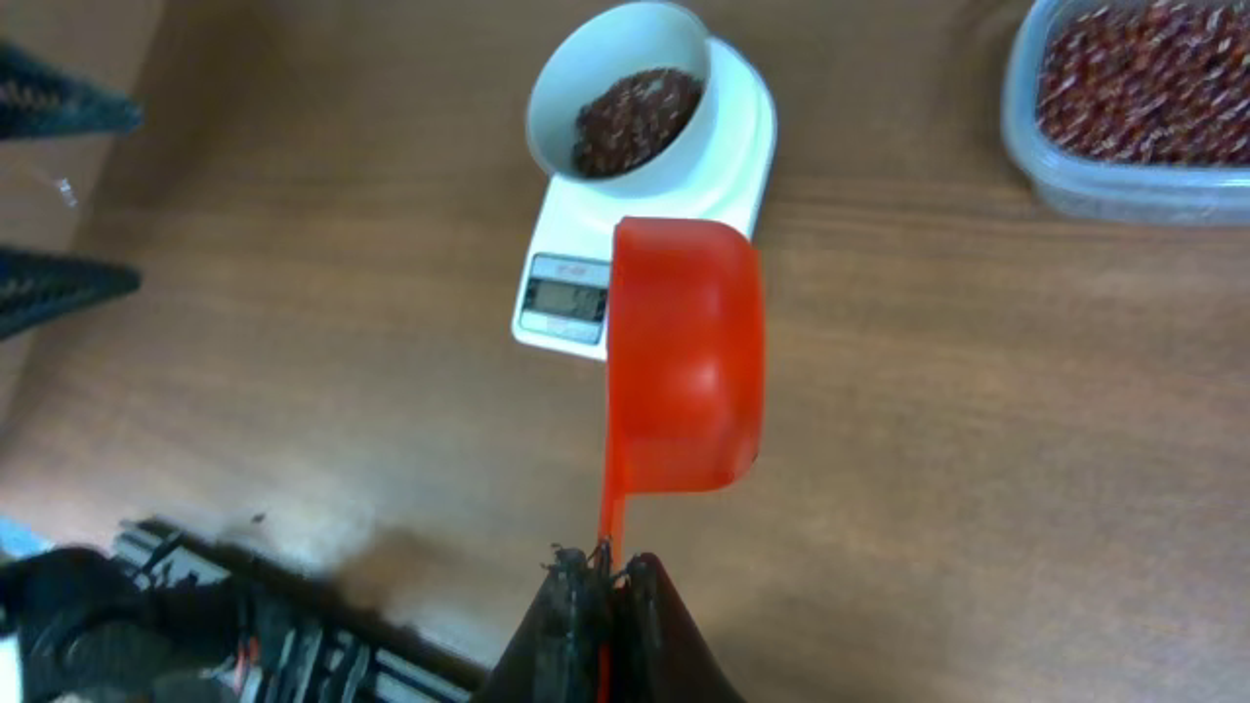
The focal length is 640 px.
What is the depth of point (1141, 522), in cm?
28.6
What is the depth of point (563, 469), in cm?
42.2
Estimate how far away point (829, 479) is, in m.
0.35
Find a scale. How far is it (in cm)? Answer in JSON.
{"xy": [717, 194], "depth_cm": 38.6}
